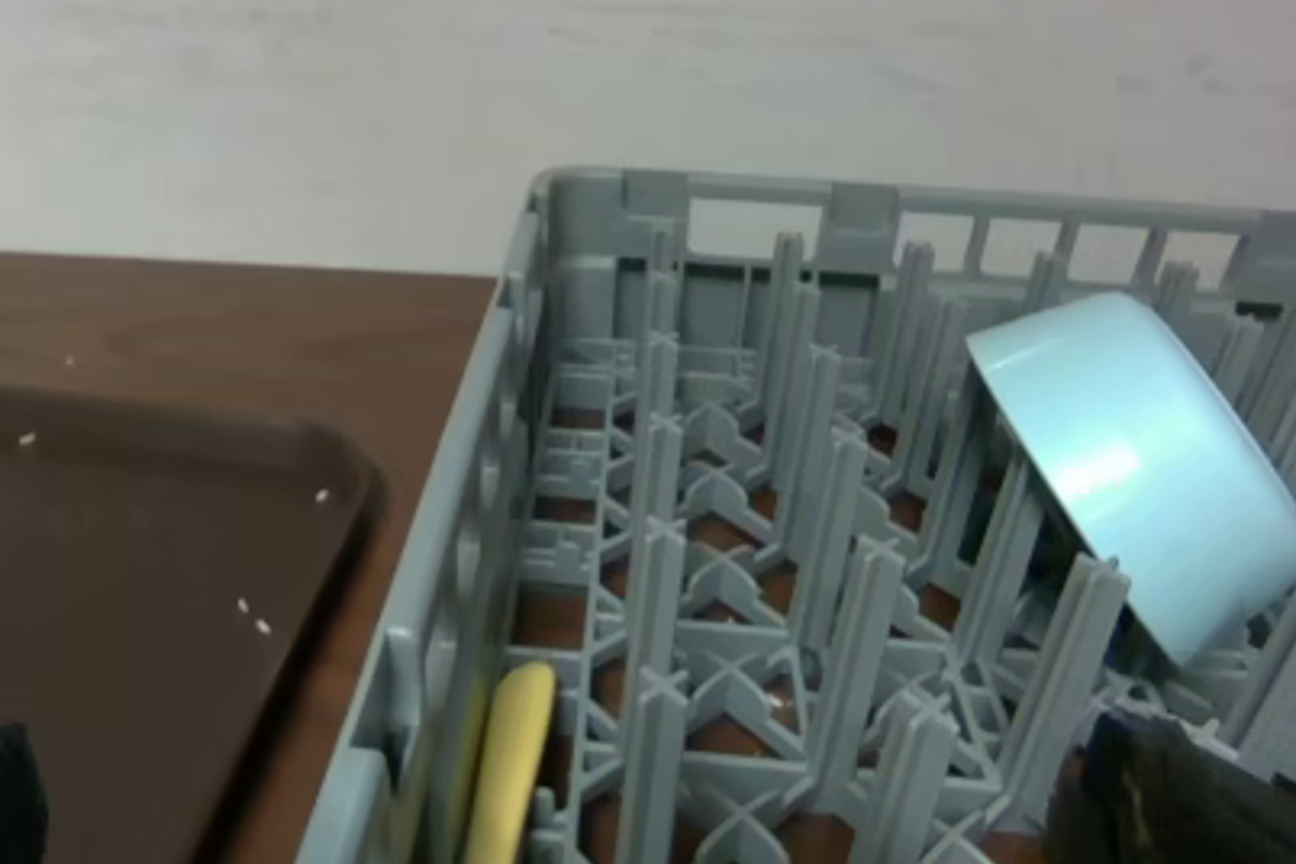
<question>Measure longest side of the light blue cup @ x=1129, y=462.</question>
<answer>around 4.0 inches</answer>
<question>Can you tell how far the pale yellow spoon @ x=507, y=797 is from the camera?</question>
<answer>around 10.4 inches</answer>
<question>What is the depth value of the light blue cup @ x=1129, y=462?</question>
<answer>around 11.0 inches</answer>
